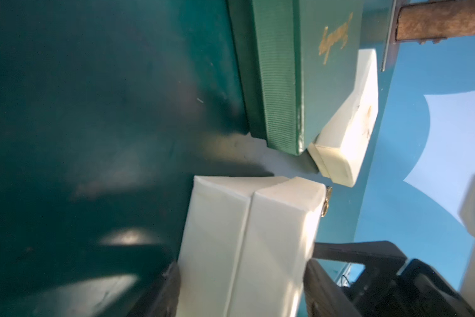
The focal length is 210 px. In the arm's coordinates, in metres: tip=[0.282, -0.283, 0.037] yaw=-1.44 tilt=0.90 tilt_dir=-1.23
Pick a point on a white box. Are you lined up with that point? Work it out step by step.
White box: at (235, 249)
Spot straight below the gripper: (243, 260)
Error right in the picture ≈ -0.009 m
Error up in the picture ≈ 0.015 m
Picture right, in the arm's axes = (cos(yaw), sin(yaw)) = (cos(-1.44), sin(-1.44)) = (0.130, -0.991)
Picture up, in the arm's axes = (-sin(yaw), cos(yaw)) = (0.991, 0.130)
Move = error right × picture right + error up × picture up = -0.009 × (0.130, -0.991) + 0.015 × (0.991, 0.130) = (0.014, 0.011) m
Target = tip + move = (0.282, -0.283) + (0.014, 0.011) = (0.296, -0.272) m
Length of the move = √(0.014² + 0.011²) = 0.018 m
Lined up (within 0.02 m)? 0.018 < 0.02, so yes
